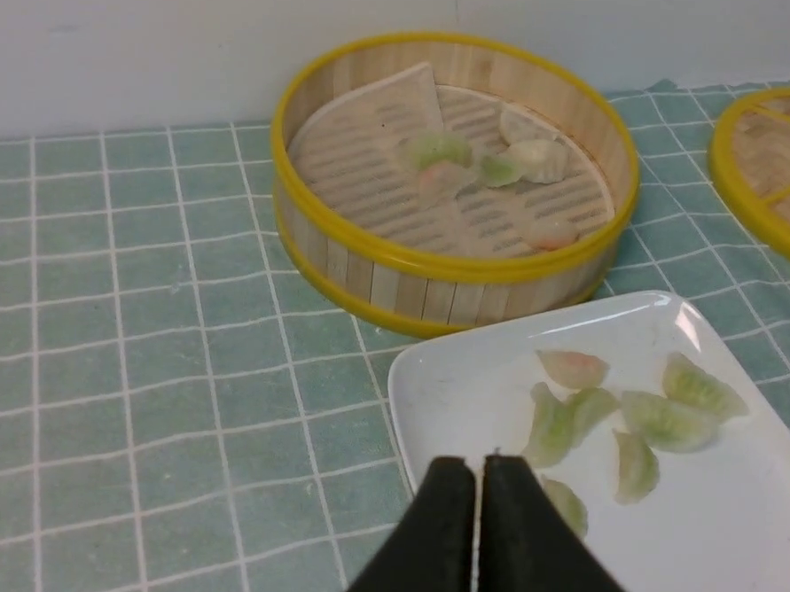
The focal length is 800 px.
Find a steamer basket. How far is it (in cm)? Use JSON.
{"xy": [427, 293], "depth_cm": 50.0}
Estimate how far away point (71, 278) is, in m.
0.519
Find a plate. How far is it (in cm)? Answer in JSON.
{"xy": [739, 548], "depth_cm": 46.0}
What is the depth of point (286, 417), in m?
0.477
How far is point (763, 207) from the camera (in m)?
0.653
